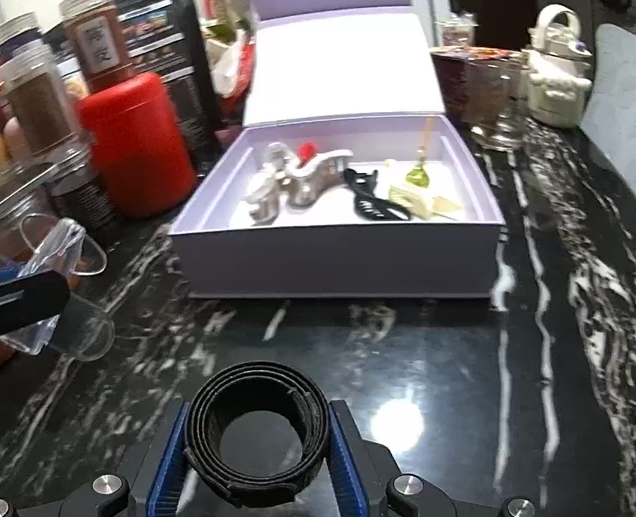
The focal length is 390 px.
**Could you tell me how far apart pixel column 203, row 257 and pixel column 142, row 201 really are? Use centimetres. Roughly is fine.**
That's roughly 19 centimetres.

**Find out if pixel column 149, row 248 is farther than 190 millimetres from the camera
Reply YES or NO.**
YES.

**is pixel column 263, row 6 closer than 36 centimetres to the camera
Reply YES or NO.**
NO.

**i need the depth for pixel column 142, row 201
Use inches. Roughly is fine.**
16 inches or so.

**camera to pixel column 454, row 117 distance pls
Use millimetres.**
The camera is 526 millimetres from pixel column 454, row 117.

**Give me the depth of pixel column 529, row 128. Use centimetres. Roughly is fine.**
51 centimetres, roughly.

